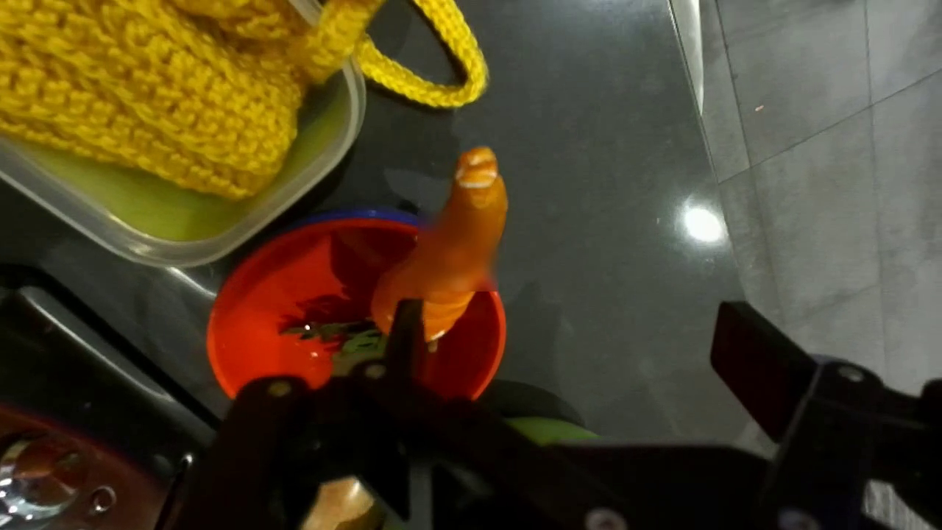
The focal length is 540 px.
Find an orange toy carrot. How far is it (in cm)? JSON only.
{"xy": [439, 274], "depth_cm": 19.5}
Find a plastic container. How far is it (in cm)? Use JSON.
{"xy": [165, 225], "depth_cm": 21.3}
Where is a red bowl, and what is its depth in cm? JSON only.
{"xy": [305, 280], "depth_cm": 29.0}
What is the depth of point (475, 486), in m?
0.081
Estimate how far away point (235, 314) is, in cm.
26.2
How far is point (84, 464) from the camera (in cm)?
25.8
